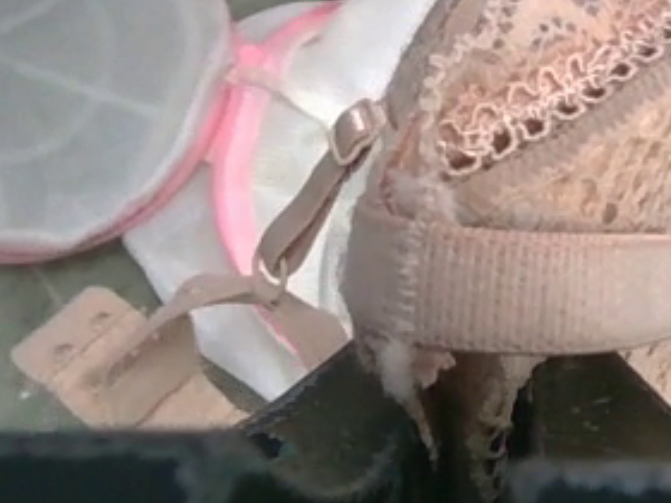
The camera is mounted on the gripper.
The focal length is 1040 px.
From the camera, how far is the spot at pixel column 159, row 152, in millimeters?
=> About 361 mm.
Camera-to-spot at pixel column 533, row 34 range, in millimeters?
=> About 99 mm.
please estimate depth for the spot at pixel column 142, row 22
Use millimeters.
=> About 379 mm.
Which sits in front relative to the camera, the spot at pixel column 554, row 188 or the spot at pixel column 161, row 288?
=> The spot at pixel column 554, row 188.
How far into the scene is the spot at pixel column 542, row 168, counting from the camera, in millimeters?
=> About 96 mm.
